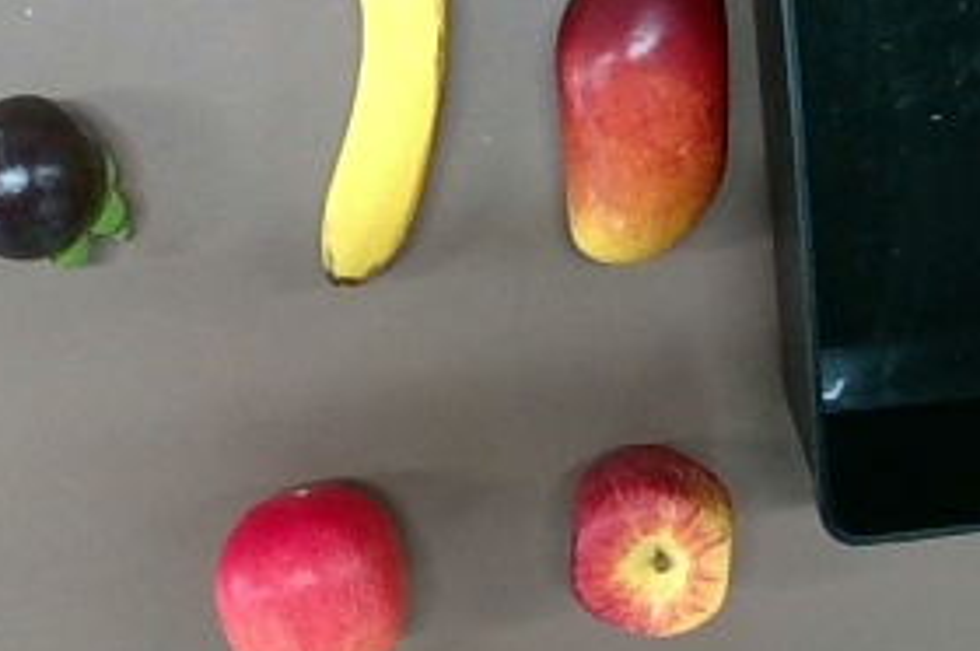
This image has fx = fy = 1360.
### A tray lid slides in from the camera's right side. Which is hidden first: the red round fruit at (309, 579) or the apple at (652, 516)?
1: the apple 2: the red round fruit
1

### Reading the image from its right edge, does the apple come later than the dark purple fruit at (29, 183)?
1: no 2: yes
1

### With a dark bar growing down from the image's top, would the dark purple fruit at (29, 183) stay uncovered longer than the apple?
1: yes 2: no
2

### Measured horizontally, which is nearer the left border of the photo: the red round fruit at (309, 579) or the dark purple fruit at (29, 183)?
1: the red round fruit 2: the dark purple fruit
2

